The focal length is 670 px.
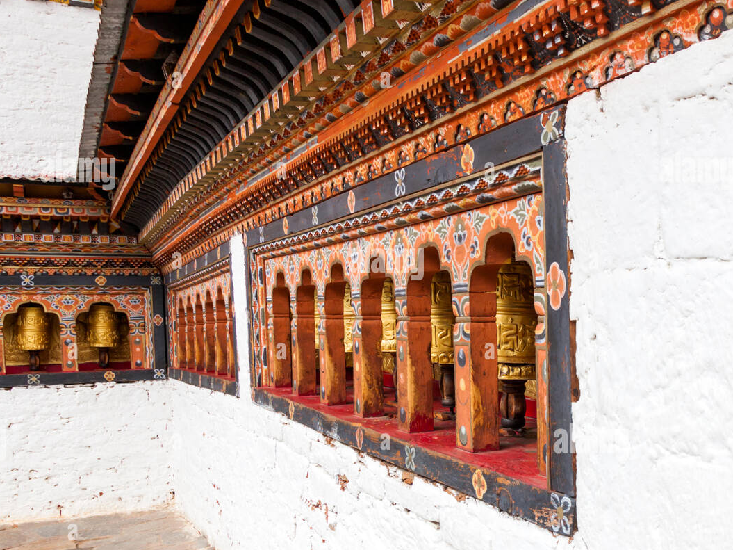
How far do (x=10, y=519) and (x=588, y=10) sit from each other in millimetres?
7668

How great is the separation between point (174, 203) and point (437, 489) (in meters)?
3.63

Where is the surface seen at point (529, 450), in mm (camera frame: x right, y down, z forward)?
(553, 598, 2246)

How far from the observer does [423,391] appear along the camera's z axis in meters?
2.61

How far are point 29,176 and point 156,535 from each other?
368cm

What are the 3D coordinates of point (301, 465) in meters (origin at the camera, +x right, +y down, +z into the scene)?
(-0.34, 1.01, 3.52)

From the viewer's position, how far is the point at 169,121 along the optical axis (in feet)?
13.2

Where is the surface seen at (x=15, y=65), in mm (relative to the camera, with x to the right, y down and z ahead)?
(-4144, -2468, 8120)

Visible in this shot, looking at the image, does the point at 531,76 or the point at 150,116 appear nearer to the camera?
the point at 531,76

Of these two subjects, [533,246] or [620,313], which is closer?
[620,313]

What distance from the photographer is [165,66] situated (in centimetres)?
371

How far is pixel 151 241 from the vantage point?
716 centimetres

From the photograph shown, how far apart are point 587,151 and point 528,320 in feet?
4.21

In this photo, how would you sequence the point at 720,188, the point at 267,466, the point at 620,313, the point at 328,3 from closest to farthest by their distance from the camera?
the point at 720,188, the point at 620,313, the point at 328,3, the point at 267,466

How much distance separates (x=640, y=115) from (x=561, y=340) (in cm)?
58

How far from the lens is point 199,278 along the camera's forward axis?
19.7 ft

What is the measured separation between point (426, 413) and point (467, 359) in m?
0.49

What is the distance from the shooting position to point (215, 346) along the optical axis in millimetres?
5776

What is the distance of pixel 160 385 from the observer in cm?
760

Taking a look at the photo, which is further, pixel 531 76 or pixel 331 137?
pixel 331 137

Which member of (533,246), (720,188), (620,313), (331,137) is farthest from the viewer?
(331,137)

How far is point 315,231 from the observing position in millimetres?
3364

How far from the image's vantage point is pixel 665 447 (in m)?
1.39
